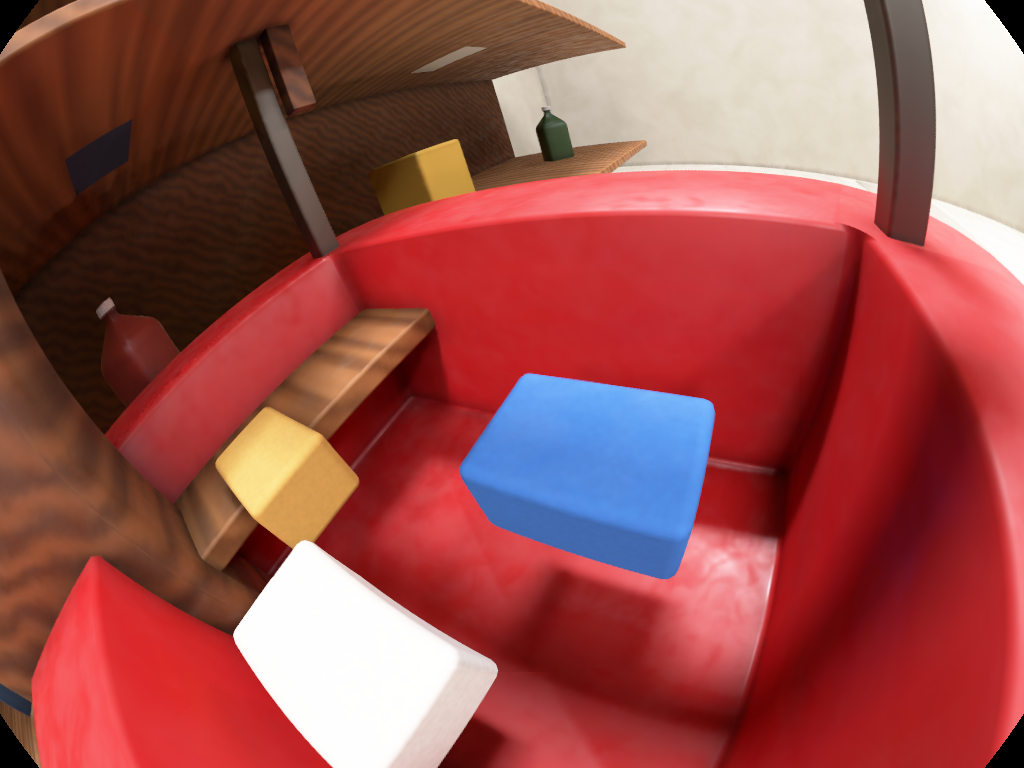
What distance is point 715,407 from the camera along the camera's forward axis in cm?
33.4

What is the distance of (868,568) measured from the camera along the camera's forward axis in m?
0.105

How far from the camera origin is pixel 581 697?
0.773 feet

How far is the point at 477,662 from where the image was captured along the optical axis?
0.140 meters

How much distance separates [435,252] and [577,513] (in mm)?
314

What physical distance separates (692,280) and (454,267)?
0.240m

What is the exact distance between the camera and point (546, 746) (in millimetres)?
205

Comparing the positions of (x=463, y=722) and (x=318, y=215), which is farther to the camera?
(x=318, y=215)

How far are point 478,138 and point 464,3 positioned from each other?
3.770 ft

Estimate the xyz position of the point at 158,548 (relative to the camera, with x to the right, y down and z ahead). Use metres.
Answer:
(-0.275, 0.128, 0.169)

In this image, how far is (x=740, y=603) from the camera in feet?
0.834

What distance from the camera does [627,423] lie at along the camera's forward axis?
0.626 feet

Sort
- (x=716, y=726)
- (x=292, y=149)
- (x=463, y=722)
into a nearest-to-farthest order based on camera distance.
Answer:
1. (x=463, y=722)
2. (x=716, y=726)
3. (x=292, y=149)

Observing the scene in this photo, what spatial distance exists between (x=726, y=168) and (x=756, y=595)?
10.110ft

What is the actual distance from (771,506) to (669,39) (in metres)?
3.286

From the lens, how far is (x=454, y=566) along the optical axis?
0.372 m

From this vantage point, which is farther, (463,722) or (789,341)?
(789,341)

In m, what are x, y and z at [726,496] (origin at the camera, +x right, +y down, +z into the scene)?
(0.235, 0.123, 0.342)

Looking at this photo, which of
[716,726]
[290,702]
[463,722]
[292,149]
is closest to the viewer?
[290,702]

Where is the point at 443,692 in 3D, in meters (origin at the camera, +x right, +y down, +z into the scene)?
(-0.029, 0.130, 0.115)

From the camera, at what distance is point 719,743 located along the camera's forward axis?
162mm

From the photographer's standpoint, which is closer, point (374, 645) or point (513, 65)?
point (374, 645)

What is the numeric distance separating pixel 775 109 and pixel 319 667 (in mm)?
3490
